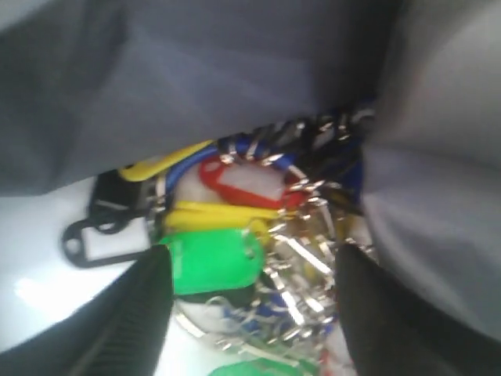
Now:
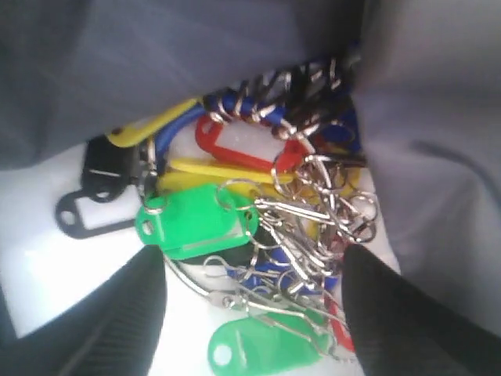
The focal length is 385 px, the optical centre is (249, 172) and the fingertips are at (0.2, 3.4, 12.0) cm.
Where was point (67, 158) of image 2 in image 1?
[75, 190]
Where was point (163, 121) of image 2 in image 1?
[176, 159]
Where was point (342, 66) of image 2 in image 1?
[349, 123]
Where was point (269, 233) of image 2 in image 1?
[270, 277]
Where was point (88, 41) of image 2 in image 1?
[117, 81]
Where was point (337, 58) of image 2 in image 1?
[348, 112]
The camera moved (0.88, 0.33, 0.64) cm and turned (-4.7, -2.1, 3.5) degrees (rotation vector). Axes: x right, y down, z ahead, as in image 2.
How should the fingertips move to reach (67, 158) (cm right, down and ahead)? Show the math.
In image 1: (75, 190)
Lens distortion: small
Corrected for the turn = (75, 190) rotated by (4.7, 2.1, -3.5) degrees = (92, 168)
Disparity in x = 92 - 67 = 25 px
Pixels from centre = 92 - 249 = -157 px
Depth = (focal length * move right - pixels from centre * move ahead) / disparity = (385 * 0.88 - (-157) * 0.64) / 25 = (338.8 - (-100.48)) / 25 = 439.28 / 25 = 17.6 cm
Right of the camera = (x - centre x) * depth / focal length = (67 - 249) * 17.6 / 385 = -8.3 cm
Down from the camera = (y - centre y) * depth / focal length = (158 - 172) * 17.6 / 385 = -0.6 cm
Offset = (right, down, depth) - fingertips = (-8.3, -0.6, 17.6) - (0.2, 3.4, 12.0) = (-8.5, -4.0, 5.6) cm
If I closed now, would that point be between the fingertips? no
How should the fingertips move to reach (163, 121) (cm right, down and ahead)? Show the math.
In image 1: (176, 159)
Lens distortion: small
Corrected for the turn = (176, 159) rotated by (4.7, 2.1, -3.5) degrees = (189, 131)
Disparity in x = 189 - 163 = 26 px
Pixels from centre = 189 - 249 = -60 px
Depth = (focal length * move right - pixels from centre * move ahead) / disparity = (385 * 0.88 - (-60) * 0.64) / 26 = (338.8 - (-38.4)) / 26 = 377.2 / 26 = 14.5 cm
Right of the camera = (x - centre x) * depth / focal length = (163 - 249) * 14.5 / 385 = -3.2 cm
Down from the camera = (y - centre y) * depth / focal length = (121 - 172) * 14.5 / 385 = -1.9 cm
Offset = (right, down, depth) - fingertips = (-3.2, -1.9, 14.5) - (0.2, 3.4, 12.0) = (-3.4, -5.3, 2.5) cm
If I closed now, would that point be between the fingertips? no
